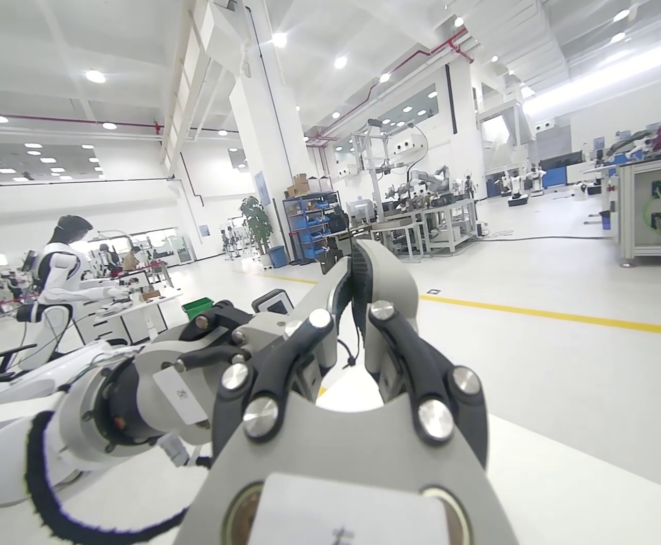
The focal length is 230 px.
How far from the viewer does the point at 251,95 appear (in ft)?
15.702

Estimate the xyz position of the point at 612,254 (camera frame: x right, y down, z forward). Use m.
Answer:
(2.810, -0.005, 2.462)

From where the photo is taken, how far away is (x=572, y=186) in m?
5.504

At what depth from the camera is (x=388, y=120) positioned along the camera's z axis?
260.16 inches

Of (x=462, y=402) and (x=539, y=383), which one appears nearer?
(x=462, y=402)

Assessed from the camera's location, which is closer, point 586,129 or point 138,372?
point 138,372

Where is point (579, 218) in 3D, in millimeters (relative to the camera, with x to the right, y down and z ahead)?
(3908, -624, 3921)

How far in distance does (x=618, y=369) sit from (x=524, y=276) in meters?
1.361

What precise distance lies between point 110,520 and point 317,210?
15.579 feet

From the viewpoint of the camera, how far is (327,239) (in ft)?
14.278

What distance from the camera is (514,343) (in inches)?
60.85

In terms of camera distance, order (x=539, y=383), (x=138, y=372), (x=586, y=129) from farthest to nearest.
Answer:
(x=586, y=129) → (x=539, y=383) → (x=138, y=372)

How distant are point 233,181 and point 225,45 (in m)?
3.367

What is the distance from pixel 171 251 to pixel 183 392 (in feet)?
26.628

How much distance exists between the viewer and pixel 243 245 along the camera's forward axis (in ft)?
21.039

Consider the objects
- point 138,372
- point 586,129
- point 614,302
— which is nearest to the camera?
point 138,372

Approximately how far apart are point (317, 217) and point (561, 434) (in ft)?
15.819

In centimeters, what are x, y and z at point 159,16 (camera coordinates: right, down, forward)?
(-328.6, -411.1, 392.5)

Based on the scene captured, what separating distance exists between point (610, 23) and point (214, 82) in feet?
26.812

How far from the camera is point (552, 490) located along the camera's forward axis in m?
0.291

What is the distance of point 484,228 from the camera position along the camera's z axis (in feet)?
15.031

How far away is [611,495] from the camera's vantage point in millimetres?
272
